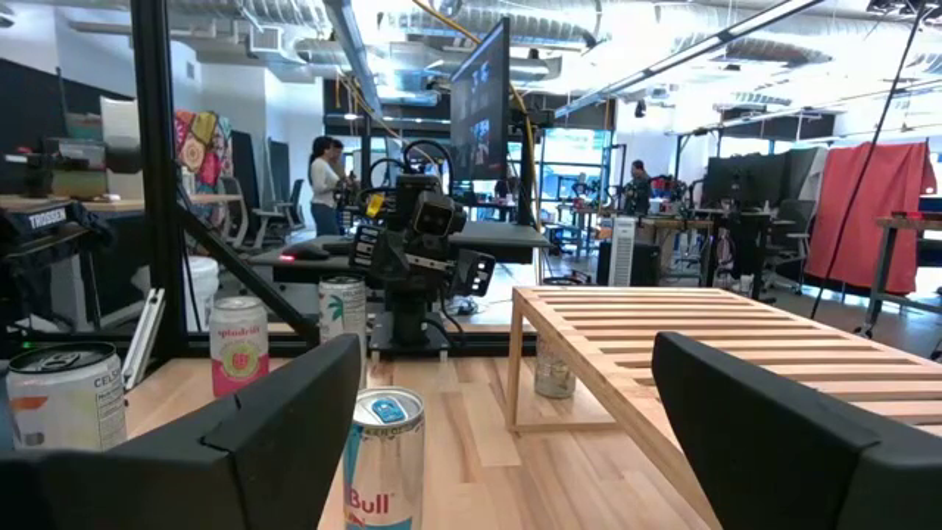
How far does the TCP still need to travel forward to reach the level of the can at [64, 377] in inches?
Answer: 6.1 inches
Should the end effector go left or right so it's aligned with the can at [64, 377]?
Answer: left
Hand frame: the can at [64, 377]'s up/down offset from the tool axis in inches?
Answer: down by 4.4 inches
